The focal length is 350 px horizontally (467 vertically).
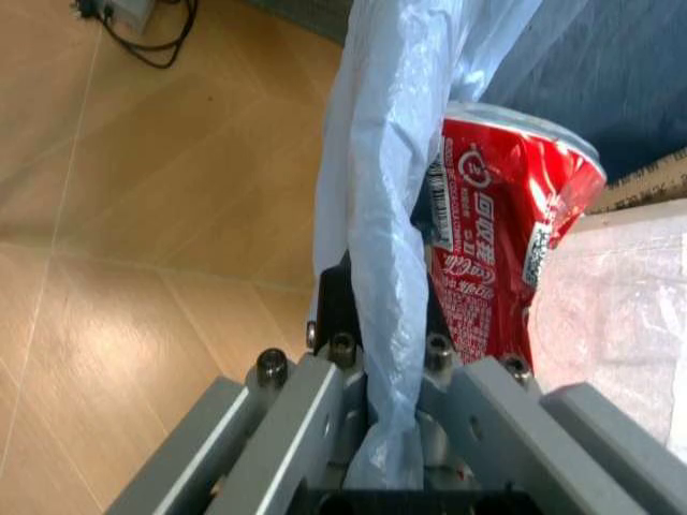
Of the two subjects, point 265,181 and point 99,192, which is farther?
point 265,181

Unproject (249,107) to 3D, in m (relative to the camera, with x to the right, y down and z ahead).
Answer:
(-0.242, -0.296, 0.915)

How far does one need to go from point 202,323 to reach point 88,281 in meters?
0.232

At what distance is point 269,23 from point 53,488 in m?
0.946

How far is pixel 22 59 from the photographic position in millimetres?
746

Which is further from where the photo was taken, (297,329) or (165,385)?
(297,329)

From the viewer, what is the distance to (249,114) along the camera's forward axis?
0.911 meters

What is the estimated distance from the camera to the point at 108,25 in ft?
2.675

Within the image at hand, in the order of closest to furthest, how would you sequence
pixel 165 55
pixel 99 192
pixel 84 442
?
1. pixel 84 442
2. pixel 99 192
3. pixel 165 55

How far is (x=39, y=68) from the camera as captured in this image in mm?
754

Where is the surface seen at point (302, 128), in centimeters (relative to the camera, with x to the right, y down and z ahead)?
(-10.9, -26.8, 96.2)

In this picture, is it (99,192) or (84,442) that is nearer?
(84,442)

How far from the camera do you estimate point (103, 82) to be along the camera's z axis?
79.5 centimetres

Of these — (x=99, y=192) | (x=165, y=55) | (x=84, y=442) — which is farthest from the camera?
(x=165, y=55)

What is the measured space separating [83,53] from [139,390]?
1.925 feet

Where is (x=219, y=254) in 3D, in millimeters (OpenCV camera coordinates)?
(-287, -6, 816)

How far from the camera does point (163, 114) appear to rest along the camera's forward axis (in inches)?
32.70

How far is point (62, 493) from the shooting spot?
24.99 inches

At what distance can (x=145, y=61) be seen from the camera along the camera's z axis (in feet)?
2.750

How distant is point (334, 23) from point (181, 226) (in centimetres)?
60.5

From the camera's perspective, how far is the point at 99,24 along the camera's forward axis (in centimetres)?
81.5

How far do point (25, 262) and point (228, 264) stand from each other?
0.382 meters

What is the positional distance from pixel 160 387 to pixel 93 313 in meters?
0.174
